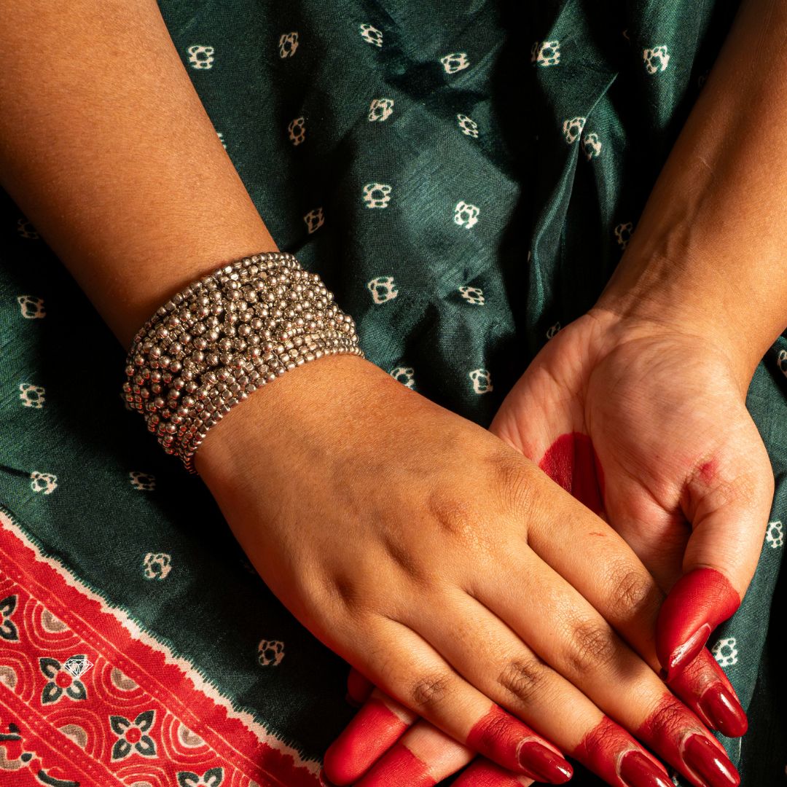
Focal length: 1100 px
[request] Can you estimate how wide the oxidised silver bracelet at (229, 344) actually is, in millimetres? A rough figure will do. Reply in plain English.
[reply] Approximately 37 millimeters.
[request] Longest side of the oxidised silver bracelet at (229, 344) — how long, in millimetres? A rough figure will do. Reply in plain English.
[reply] That's around 68 millimeters.
